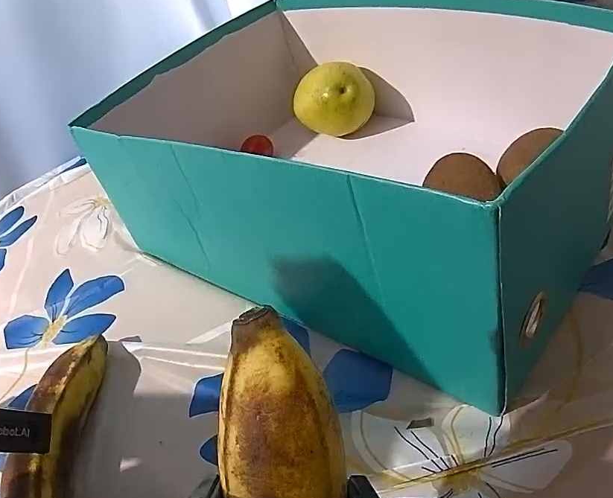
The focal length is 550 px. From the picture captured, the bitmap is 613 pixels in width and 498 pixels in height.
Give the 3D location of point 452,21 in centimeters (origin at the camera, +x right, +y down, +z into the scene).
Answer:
(9.7, -15.7, 34.6)

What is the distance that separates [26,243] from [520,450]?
1.495 ft

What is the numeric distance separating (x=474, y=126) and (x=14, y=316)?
1.241 feet

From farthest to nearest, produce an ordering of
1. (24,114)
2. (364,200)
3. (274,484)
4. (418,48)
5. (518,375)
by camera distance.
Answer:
(24,114), (418,48), (518,375), (364,200), (274,484)

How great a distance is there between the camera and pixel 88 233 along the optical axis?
1.458 ft

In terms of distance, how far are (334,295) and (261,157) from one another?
0.236ft

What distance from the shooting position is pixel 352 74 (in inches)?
15.89

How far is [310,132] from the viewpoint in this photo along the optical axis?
0.455 metres

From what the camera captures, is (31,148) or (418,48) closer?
(418,48)

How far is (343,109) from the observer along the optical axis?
0.405 metres

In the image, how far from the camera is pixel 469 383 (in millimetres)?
221

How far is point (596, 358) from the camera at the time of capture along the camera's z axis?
230mm

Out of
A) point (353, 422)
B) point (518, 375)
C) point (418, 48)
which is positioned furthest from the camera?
point (418, 48)

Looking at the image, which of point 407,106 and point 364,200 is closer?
point 364,200

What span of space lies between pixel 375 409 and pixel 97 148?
21.9 centimetres

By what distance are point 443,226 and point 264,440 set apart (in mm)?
96

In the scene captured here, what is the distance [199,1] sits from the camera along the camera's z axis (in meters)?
0.598

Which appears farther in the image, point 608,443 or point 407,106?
point 407,106

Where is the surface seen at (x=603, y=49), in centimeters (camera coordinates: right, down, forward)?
(17.3, -12.6, 28.1)

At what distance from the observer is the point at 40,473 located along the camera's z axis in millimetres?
234

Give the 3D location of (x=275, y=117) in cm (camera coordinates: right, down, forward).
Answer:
(-2.5, -11.4, 47.2)

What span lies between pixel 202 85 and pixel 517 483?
34.6 cm

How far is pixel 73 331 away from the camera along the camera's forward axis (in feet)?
1.164
